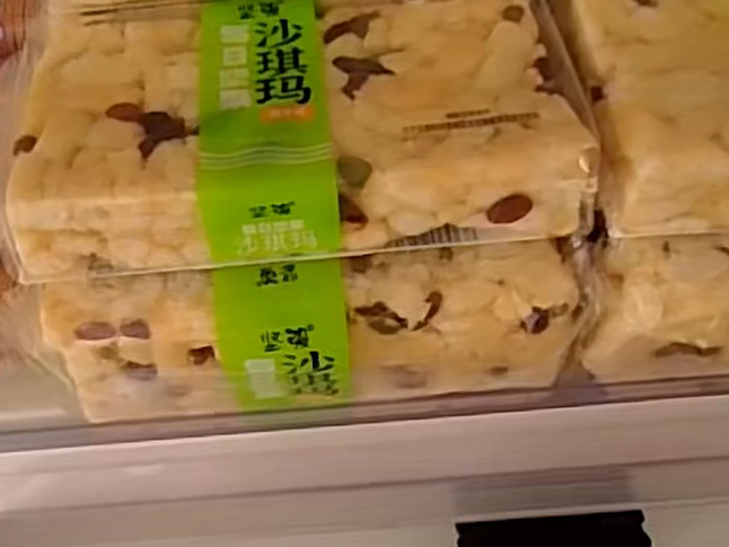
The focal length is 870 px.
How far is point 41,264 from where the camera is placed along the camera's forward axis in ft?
0.734

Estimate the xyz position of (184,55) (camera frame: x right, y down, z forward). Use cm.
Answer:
(-5.3, -6.4, 24.6)

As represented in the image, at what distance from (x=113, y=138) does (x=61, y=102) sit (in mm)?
23

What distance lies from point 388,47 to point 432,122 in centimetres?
3.7

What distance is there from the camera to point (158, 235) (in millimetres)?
220

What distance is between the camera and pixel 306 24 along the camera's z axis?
0.827ft

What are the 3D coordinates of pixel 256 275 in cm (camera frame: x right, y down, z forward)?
(-2.9, 0.0, 23.3)

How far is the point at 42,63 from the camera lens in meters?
0.243

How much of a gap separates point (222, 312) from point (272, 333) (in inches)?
0.57

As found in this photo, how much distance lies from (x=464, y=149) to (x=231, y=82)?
0.223 ft

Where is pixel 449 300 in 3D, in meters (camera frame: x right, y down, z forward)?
(0.022, 0.007, 0.237)

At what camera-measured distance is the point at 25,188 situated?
209 millimetres

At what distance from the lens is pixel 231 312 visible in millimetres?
233

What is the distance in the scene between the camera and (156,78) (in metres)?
0.239

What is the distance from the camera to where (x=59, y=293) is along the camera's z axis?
0.236 metres

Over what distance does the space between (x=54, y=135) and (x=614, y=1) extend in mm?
162

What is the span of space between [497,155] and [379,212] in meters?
0.033

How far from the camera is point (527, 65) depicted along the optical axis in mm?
240
